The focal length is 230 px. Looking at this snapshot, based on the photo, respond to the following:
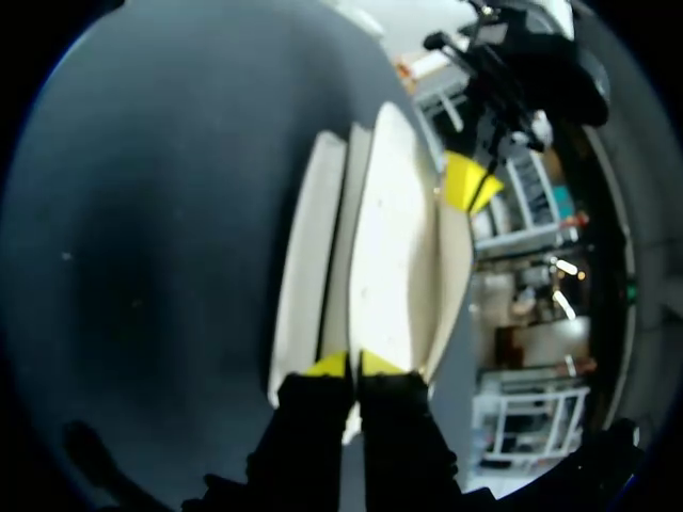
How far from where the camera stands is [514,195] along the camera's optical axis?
211.0cm

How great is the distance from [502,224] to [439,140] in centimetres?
171.8

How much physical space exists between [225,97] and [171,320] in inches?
6.51

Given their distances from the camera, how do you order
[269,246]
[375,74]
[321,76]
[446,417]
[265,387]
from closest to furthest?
[265,387] < [269,246] < [321,76] < [446,417] < [375,74]

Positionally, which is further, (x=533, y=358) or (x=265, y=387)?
(x=533, y=358)

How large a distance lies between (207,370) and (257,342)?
0.117 ft

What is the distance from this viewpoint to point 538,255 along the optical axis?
7.271ft

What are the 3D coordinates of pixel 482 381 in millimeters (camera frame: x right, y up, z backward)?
(2024, -1790, -2749)

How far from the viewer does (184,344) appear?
0.089 m

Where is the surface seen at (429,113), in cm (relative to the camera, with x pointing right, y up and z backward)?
(129.0, 251.0, -299.6)

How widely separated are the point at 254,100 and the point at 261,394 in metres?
0.221

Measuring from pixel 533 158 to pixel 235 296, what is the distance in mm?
2974

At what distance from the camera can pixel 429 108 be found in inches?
115.44

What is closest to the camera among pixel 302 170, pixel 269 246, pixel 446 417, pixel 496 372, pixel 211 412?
pixel 211 412

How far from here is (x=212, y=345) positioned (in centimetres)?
10.1

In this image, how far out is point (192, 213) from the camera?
10.4 cm

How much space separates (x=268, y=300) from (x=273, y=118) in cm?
14.8

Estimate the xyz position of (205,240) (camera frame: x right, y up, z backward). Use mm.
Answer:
(-82, 14, -109)

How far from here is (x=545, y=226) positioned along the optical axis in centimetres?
173.1

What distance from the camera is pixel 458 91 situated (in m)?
2.491

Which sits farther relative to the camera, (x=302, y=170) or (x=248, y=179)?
(x=302, y=170)

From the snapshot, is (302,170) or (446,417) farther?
(446,417)

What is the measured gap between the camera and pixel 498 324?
122.29 inches
